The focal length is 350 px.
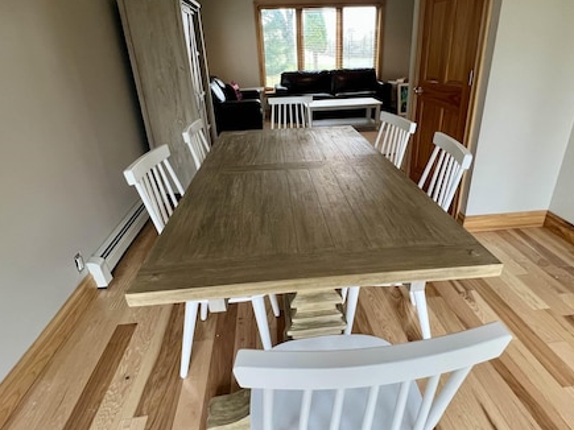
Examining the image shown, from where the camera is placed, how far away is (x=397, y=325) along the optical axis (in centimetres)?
164

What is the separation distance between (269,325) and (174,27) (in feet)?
7.10

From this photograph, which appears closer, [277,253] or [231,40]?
[277,253]

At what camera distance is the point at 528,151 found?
2.22 m

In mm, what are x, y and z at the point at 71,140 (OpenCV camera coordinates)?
(-1162, -411, 1960)

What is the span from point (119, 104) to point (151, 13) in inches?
26.7

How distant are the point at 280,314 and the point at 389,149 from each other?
1127 millimetres

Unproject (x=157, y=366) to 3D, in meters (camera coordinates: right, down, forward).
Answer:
(-0.54, 0.64, 1.54)

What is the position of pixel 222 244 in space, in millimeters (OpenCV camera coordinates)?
(-168, 77, 941)

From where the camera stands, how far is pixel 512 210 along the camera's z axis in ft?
7.87

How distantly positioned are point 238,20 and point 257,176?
19.8ft

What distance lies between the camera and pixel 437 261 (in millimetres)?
816

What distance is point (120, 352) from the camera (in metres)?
1.63

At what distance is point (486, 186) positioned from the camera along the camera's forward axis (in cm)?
231

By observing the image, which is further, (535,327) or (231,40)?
(231,40)

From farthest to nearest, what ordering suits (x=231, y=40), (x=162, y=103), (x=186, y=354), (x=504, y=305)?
(x=231, y=40)
(x=162, y=103)
(x=504, y=305)
(x=186, y=354)

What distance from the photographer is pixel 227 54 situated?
21.5 ft

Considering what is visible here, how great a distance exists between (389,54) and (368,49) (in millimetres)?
436

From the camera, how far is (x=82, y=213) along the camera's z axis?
2002mm

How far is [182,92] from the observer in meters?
2.69

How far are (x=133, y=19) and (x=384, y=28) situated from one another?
5463 mm

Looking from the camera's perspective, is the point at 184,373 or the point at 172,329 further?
the point at 172,329

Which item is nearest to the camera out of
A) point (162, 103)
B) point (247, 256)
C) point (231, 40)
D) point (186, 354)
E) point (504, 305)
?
point (247, 256)
